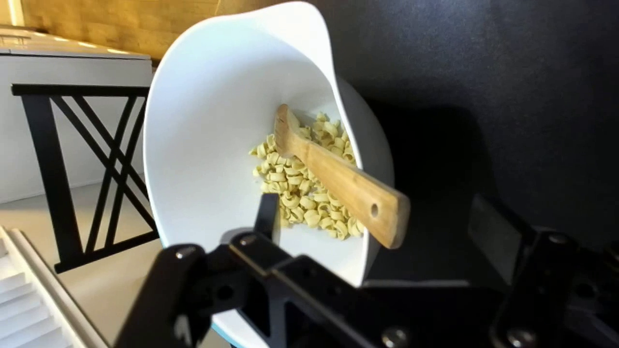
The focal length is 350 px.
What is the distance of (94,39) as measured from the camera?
244.7 cm

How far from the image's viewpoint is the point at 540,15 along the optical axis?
27.2 cm

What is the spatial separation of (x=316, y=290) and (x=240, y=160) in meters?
0.376

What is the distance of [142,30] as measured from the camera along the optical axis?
2087 millimetres

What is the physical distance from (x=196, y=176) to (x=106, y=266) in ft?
3.339

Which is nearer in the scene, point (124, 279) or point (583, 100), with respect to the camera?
point (583, 100)

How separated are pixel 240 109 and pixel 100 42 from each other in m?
2.548

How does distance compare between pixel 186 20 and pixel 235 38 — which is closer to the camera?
pixel 235 38

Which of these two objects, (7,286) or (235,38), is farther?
(7,286)

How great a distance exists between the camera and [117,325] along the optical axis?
99.8cm

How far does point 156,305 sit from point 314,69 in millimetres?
302

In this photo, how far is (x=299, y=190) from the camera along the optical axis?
18.00 inches

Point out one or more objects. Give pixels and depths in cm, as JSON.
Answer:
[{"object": "wooden spoon", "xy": [338, 176], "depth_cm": 21.9}]

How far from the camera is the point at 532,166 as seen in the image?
0.968 ft

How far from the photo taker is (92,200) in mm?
1598

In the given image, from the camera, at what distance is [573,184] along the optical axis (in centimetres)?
28.0

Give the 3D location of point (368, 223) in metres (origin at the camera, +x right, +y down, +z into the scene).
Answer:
(0.029, 0.025, 0.181)

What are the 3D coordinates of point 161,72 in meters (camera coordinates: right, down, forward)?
(-0.143, -0.097, 0.337)
